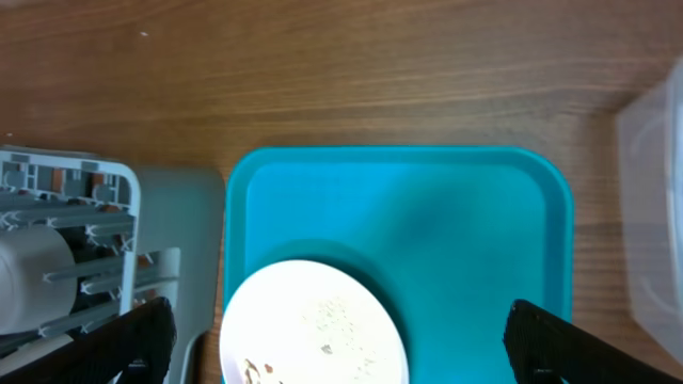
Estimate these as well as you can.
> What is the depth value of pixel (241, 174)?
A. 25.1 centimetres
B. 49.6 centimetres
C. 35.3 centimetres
C.
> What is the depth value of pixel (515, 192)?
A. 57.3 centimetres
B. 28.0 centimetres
B.
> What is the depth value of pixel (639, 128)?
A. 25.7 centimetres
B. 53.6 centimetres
A.
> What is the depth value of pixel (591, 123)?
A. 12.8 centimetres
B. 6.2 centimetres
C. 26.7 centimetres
C.
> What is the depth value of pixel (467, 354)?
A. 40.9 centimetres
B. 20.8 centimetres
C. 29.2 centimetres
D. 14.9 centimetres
C.
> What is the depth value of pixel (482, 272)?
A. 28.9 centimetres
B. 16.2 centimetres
A.
